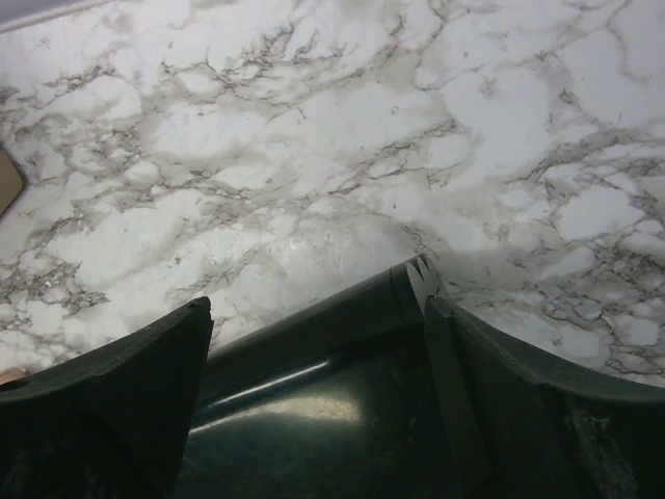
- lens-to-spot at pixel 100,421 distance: 77 mm.
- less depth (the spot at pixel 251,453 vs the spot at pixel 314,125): The spot at pixel 251,453.
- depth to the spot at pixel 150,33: 428 mm.
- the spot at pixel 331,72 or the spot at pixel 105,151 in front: The spot at pixel 331,72.
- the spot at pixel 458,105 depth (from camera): 343 mm.
